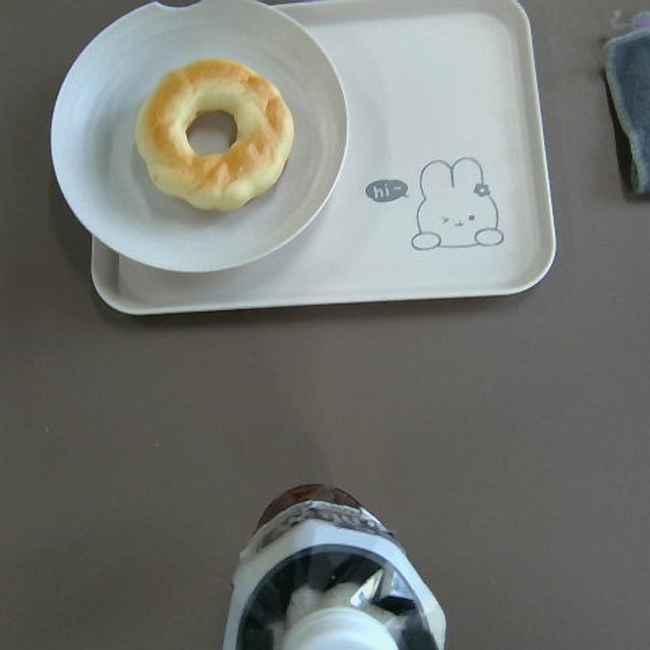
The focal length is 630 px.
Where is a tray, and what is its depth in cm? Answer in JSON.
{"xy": [439, 209], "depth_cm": 42.4}
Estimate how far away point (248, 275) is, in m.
0.427
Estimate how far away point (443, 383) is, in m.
0.403
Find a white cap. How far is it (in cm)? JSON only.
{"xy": [333, 629], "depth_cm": 15.4}
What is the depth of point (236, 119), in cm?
42.4
